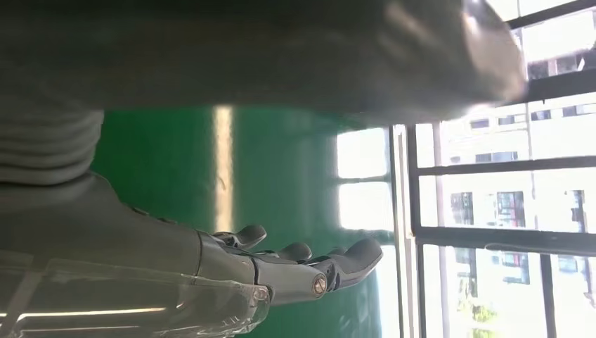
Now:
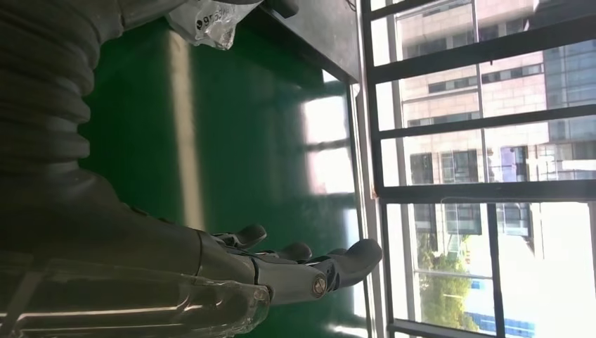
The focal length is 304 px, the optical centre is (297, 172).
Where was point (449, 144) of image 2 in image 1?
[493, 183]
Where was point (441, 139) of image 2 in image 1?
[484, 179]
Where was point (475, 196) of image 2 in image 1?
[524, 244]
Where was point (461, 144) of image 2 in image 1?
[506, 184]
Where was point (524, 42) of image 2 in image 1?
[578, 82]
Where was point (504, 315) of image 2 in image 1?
out of view
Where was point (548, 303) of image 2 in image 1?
out of view
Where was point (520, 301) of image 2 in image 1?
out of view
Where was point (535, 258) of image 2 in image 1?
out of view
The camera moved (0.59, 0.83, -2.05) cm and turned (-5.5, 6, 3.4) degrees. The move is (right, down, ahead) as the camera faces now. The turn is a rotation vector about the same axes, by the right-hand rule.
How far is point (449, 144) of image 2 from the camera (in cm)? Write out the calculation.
Match in image 1: (493, 183)
Lens distortion: small
Corrected for the turn = (493, 183) rotated by (5.5, -6, -3.4) degrees = (451, 144)
Shift in x = 451 − 449 = 2 px, too small to triangulate
Estimated depth ≈ 274.9 cm
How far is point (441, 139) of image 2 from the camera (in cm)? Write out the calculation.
Match in image 1: (484, 179)
Lens distortion: small
Corrected for the turn = (484, 179) rotated by (5.5, -6, -3.4) degrees = (443, 141)
Shift in x = 443 − 441 = 2 px, too small to triangulate
Estimated depth ≈ 278.9 cm
